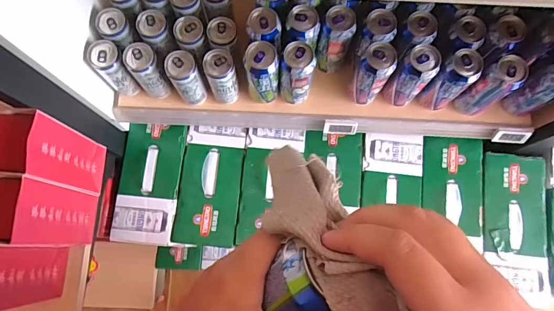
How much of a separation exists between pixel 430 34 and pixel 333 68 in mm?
206

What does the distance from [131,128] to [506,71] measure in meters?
0.81

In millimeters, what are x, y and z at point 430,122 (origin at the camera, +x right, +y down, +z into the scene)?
(338, -72, 870)

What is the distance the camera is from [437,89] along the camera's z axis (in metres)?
0.77

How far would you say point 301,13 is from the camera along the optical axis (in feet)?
2.35

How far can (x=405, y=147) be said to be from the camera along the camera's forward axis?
94.8 cm

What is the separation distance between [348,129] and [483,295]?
0.68m

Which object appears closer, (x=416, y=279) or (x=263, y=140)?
(x=416, y=279)

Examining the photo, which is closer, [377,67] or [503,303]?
[503,303]

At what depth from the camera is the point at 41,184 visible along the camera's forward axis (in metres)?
0.62

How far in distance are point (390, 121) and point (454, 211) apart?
10.23 inches

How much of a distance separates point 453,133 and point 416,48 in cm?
27.9

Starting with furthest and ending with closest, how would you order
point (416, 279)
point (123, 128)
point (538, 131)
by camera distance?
point (123, 128), point (538, 131), point (416, 279)

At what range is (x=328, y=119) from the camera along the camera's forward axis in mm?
847

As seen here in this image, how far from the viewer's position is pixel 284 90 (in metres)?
0.83

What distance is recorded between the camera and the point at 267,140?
95.1 centimetres

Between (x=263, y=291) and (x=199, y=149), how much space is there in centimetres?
72.2

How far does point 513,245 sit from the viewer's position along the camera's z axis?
2.919ft

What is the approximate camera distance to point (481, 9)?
2.435 feet

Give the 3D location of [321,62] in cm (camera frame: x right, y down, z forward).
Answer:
(9.5, -20.0, 84.2)

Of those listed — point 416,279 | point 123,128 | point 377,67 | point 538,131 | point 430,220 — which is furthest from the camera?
point 123,128

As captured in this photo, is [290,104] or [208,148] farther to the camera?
[208,148]

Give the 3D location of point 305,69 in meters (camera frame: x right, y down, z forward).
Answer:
(0.050, -0.154, 0.704)
